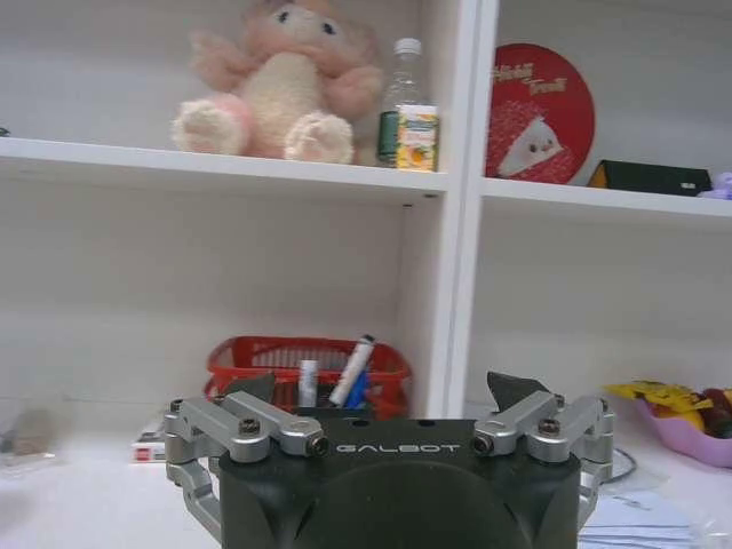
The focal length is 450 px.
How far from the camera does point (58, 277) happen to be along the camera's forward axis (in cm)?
66.3

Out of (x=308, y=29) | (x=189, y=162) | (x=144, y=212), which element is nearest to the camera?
(x=189, y=162)

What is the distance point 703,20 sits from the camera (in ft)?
2.319

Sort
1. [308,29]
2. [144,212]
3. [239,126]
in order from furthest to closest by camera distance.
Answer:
[144,212]
[308,29]
[239,126]

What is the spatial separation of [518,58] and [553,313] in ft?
1.299

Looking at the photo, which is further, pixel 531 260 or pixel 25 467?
pixel 531 260

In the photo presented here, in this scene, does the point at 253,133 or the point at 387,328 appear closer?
the point at 253,133

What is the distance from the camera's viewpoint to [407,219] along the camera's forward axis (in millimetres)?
664

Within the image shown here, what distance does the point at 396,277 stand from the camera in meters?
0.704

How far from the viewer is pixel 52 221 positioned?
655mm

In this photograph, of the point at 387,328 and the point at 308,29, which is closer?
the point at 308,29

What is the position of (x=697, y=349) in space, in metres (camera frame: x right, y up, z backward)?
(0.579, -0.122, -0.763)

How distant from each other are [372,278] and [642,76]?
54.0 centimetres

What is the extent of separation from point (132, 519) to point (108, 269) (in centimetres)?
38.7

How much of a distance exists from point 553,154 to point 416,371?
36.6 centimetres

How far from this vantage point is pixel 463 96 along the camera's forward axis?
1.492 feet

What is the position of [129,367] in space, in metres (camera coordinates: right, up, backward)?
(-0.353, -0.137, -0.681)

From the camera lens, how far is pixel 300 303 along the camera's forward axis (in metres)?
0.694

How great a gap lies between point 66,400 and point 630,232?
92.6 cm

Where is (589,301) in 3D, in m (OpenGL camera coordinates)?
(0.380, -0.038, -0.740)

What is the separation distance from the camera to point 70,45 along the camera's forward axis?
0.636 meters

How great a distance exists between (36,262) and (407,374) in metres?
0.568

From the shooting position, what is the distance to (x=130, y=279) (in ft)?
2.201
